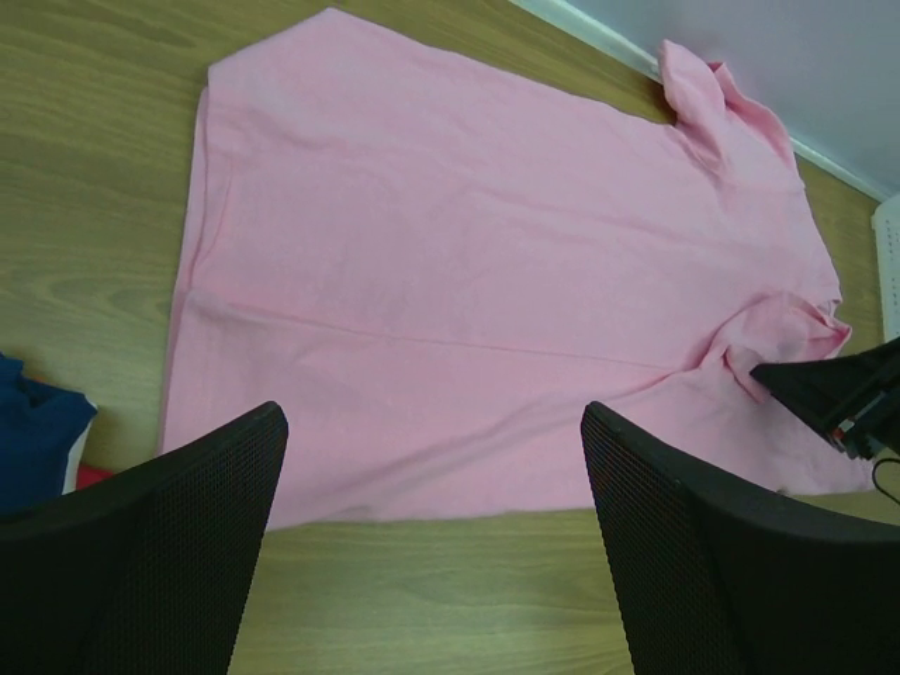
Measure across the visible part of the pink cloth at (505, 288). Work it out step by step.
True span ≈ 33.5 cm
Edges: (494, 69), (517, 510)
Span in pixels = √((517 - 494)² + (510 - 69)²) = 442 px
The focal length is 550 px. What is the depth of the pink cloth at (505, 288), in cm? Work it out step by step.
Distance from the camera = focal length · true span / span in pixels = 550 · 33.5 / 442 = 41.7 cm
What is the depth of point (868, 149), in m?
0.628
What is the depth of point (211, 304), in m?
0.302
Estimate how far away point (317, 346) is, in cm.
33.7
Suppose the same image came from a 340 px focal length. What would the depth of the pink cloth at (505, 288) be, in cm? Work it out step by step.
Distance from the camera = focal length · true span / span in pixels = 340 · 33.5 / 442 = 25.8 cm
